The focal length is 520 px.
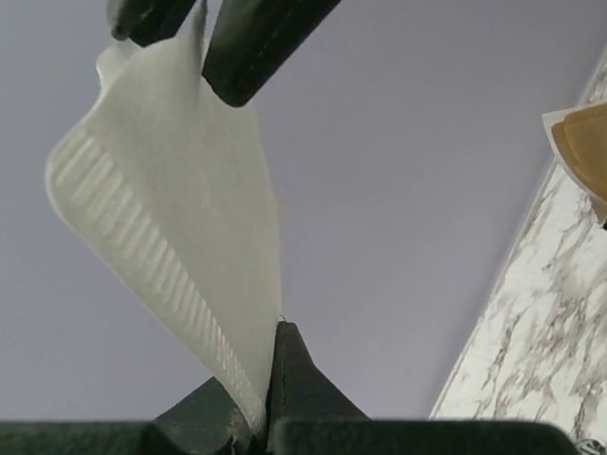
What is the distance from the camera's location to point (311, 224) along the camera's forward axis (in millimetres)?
691

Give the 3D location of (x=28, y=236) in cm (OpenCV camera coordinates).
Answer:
(-32.0, 1.0, 59.9)

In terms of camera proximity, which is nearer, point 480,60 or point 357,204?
point 357,204

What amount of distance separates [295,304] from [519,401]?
0.290m

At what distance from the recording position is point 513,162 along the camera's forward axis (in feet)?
2.501

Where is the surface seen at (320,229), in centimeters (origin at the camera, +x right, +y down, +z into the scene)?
(2.3, 0.4, 69.3)

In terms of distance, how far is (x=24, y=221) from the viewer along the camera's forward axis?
0.599 meters

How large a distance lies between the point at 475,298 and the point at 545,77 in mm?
347

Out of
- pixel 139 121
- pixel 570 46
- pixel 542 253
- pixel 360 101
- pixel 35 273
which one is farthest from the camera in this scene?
pixel 570 46

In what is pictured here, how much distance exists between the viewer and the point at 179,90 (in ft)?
0.267

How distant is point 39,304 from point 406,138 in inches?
20.38

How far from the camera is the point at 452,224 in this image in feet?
2.407

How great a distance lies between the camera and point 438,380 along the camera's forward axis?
2.322 ft

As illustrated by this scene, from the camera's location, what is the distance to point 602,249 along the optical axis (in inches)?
21.82

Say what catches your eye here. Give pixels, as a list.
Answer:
- coffee filter [172,197]

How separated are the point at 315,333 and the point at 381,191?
0.701 feet

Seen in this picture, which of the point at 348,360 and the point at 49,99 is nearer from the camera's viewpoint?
the point at 49,99

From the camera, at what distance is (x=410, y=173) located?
727mm
